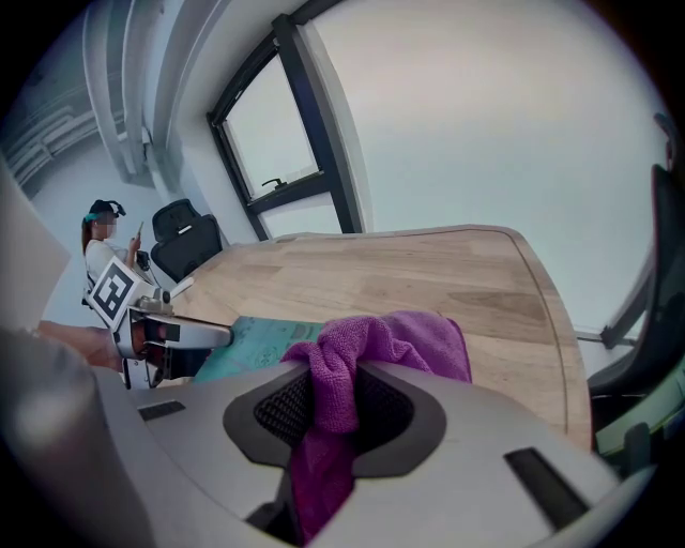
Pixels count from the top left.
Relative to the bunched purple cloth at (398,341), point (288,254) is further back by 35.2 cm.
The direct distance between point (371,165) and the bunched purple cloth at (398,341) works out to 75.6 cm.
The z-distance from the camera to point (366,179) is 67.5 cm.
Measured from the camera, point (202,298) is 40.3 cm away.
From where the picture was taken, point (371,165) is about 61.9 cm away.
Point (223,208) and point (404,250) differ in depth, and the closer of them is point (404,250).
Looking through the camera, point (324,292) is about 25.9 cm away.
